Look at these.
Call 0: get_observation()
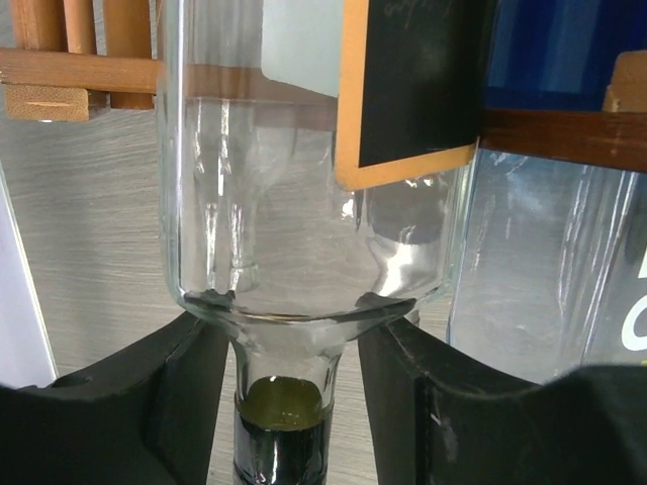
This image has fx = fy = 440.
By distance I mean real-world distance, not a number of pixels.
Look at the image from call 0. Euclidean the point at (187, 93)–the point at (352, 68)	0.031 m
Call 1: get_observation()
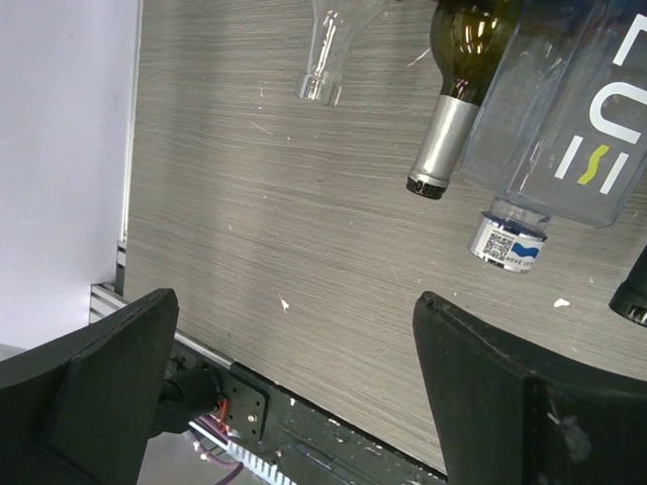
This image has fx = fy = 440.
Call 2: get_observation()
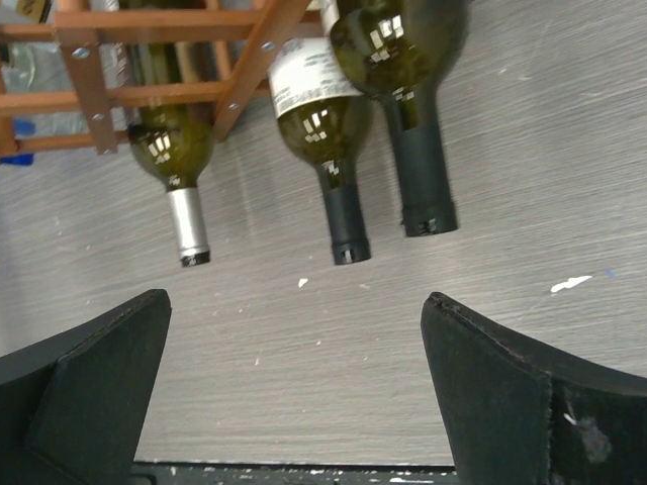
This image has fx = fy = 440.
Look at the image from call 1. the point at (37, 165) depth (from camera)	0.619 m
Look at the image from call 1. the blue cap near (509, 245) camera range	0.220 m
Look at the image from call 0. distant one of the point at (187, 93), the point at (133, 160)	The point at (133, 160)
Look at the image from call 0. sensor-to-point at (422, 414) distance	0.069 m
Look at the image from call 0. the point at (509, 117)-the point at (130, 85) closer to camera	The point at (509, 117)
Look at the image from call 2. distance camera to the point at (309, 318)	0.444 m
